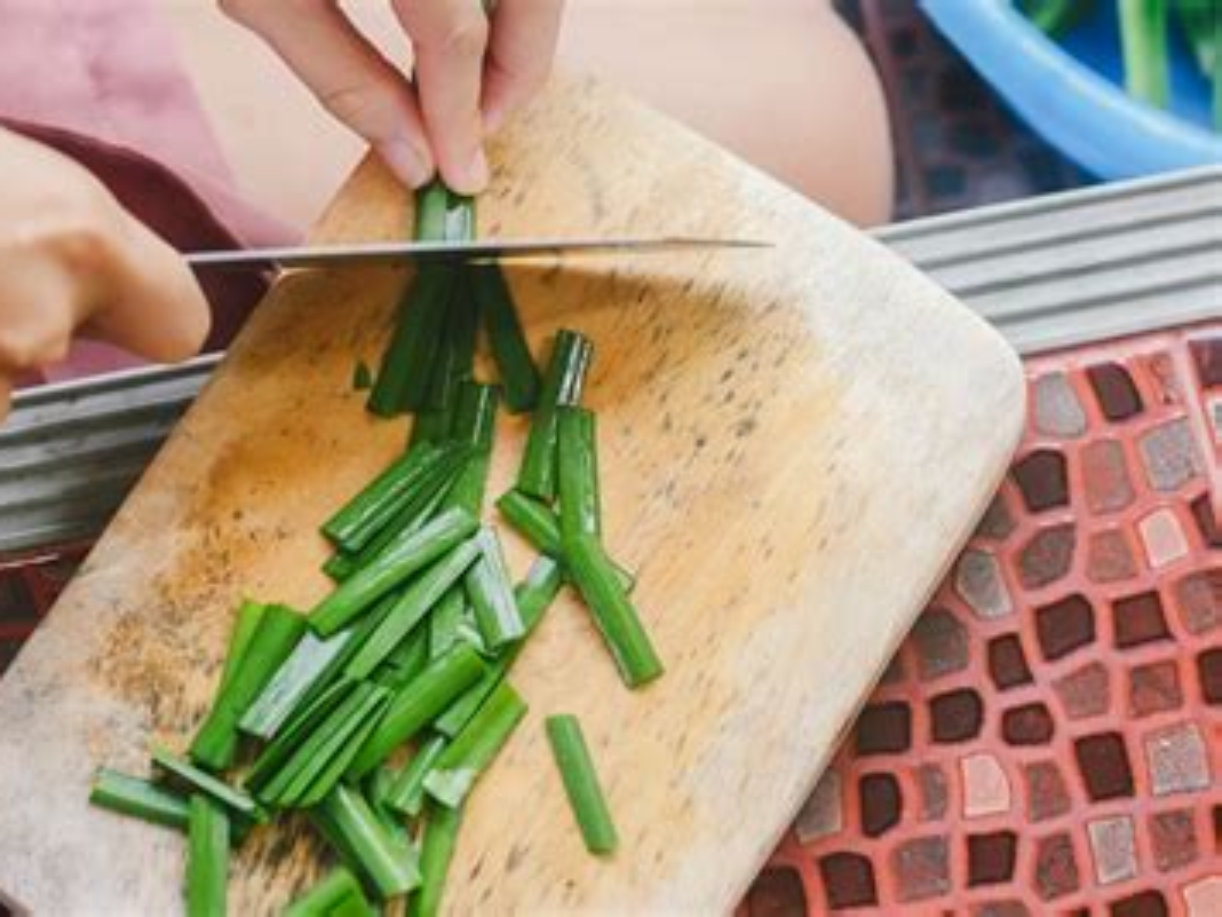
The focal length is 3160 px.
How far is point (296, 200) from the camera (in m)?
1.026
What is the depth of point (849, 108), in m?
1.084
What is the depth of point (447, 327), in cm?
92.0
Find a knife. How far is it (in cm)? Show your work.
Pixel: (444, 252)
Endpoints: (183, 259), (767, 245)
Apparent size = √((767 - 183)² + (259 - 245)²) = 584 px
True size ≈ 16.5 cm
Distance from the camera = focal length · true size / apparent size = 3160 · 16.5 / 584 = 89.3 cm
